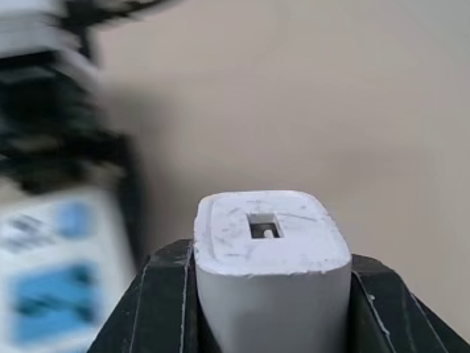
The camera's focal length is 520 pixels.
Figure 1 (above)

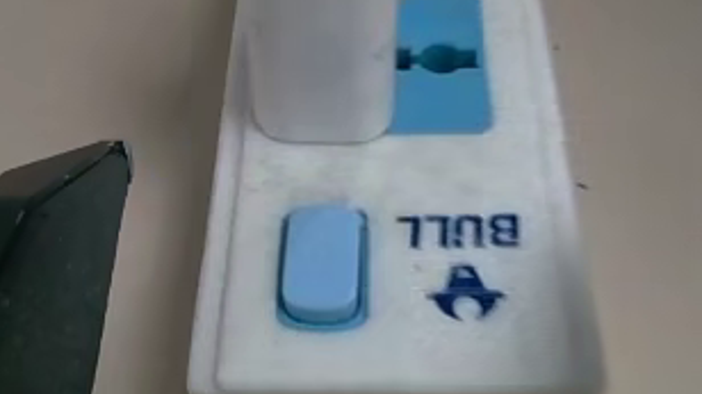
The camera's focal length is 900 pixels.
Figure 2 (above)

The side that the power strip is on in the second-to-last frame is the left.
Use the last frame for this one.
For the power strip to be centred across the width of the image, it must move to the left.
